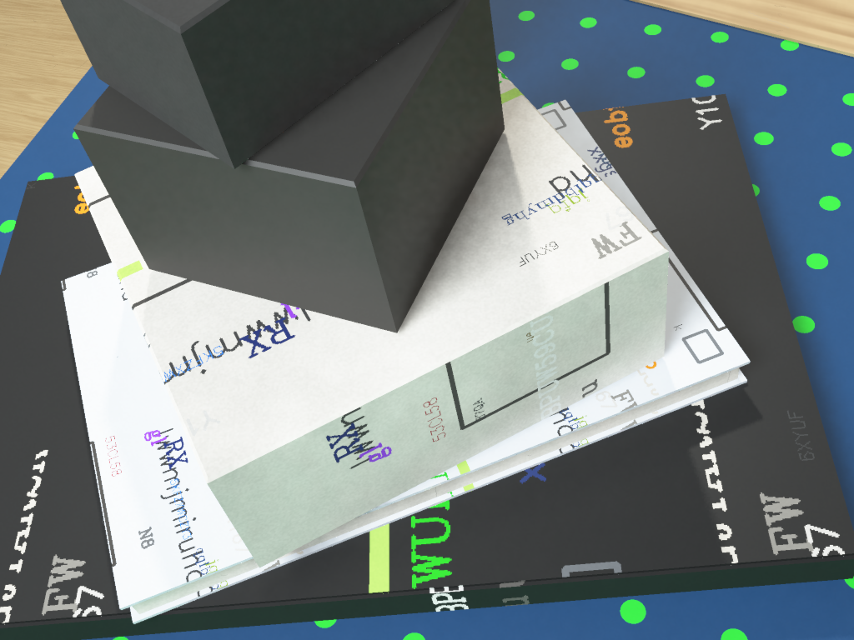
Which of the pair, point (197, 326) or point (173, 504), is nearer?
point (197, 326)

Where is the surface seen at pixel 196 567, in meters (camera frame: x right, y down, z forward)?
(-0.058, 0.062, 0.270)

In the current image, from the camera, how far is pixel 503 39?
0.416 m

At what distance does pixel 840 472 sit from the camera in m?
0.285

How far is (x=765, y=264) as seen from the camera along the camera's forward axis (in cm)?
31.5

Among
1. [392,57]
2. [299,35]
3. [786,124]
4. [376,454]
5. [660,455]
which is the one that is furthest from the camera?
[786,124]

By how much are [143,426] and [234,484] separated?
0.072 metres

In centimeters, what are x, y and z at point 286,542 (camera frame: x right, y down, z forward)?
(-3.5, 5.5, 26.4)

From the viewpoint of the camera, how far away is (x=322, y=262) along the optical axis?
23.7 cm

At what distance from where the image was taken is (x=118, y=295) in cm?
33.1

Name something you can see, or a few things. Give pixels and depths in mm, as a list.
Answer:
- box (319, 182): 215 mm

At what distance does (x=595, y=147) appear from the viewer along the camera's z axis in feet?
1.116

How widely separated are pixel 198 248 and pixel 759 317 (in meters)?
0.157

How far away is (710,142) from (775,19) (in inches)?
3.22

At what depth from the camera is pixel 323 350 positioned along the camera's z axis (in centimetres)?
25.0

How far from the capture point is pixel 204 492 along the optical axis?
0.929 ft

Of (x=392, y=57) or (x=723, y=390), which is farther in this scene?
(x=723, y=390)

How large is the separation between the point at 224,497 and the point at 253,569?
4.5cm
